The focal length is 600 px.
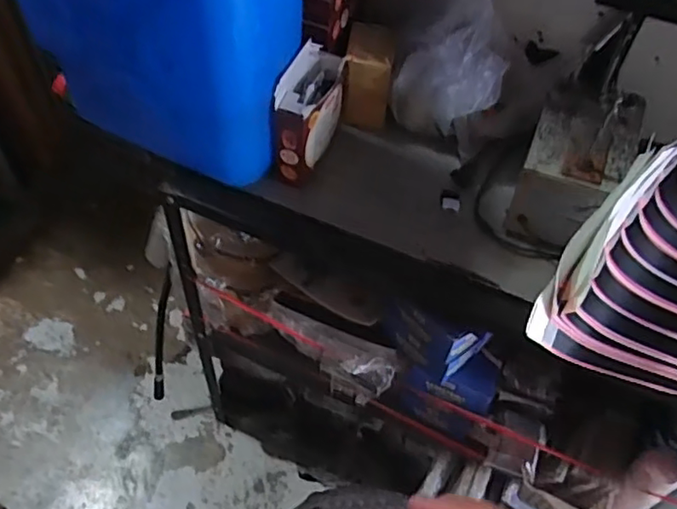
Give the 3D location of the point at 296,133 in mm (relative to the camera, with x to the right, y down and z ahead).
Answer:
(-51, -147, 729)

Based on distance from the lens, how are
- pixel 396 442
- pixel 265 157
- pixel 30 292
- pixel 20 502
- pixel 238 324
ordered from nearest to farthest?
pixel 265 157, pixel 238 324, pixel 396 442, pixel 20 502, pixel 30 292

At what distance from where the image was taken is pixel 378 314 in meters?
0.89

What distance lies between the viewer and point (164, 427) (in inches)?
54.79

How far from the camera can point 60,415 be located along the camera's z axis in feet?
4.62

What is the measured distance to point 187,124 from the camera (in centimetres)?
74.0

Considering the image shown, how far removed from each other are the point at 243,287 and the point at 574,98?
0.60 m

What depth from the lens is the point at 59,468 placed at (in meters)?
1.35

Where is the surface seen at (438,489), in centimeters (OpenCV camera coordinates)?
(16.4, 38.3, 97.6)

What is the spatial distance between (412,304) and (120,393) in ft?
3.00

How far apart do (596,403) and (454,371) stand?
23.6 centimetres

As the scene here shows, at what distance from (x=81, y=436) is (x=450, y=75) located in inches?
45.78

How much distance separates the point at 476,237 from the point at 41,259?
1.31m

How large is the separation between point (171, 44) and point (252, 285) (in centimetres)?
48.7

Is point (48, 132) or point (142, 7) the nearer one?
point (142, 7)

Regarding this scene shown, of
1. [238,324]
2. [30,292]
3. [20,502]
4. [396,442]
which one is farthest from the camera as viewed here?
[30,292]

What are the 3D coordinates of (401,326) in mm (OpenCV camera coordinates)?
(91, 103, 865)

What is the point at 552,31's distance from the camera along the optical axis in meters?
0.81

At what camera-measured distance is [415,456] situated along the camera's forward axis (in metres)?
1.17

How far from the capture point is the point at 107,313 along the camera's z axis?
1.58m

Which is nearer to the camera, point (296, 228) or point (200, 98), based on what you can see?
point (200, 98)

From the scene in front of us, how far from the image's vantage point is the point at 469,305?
2.481 feet
